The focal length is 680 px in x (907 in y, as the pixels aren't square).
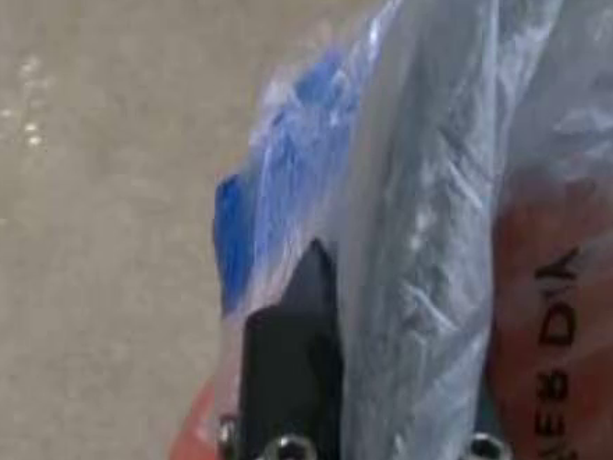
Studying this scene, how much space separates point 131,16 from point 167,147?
0.156 metres

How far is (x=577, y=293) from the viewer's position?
19.6 cm

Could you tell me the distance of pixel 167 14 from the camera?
0.715 m

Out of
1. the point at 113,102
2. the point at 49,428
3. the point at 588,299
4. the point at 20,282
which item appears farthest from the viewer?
the point at 113,102

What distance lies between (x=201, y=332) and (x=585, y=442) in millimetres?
334

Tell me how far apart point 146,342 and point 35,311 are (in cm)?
8.5

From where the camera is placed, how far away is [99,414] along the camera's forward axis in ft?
1.498

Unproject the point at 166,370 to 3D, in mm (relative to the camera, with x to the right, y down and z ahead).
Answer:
(-101, 76, 483)

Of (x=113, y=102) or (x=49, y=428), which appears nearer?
(x=49, y=428)

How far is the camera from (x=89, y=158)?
588mm

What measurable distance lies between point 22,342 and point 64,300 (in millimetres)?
39

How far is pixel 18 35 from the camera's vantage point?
0.667 m

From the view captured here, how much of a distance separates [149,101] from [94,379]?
238 mm

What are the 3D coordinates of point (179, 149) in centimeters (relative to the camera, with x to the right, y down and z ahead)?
(-11.3, -5.3, 60.9)

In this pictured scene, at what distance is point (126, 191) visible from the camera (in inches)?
22.56

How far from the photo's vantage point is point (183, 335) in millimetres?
501

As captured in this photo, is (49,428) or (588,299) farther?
(49,428)

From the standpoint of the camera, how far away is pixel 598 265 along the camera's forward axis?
0.627 ft

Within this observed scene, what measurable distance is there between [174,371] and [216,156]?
6.90 inches

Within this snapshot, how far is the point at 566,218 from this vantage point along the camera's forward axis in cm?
18.5

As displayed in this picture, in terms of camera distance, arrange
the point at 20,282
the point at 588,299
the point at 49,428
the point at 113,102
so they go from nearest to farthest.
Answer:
1. the point at 588,299
2. the point at 49,428
3. the point at 20,282
4. the point at 113,102

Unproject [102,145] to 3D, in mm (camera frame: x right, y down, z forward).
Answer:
(-180, -55, 598)
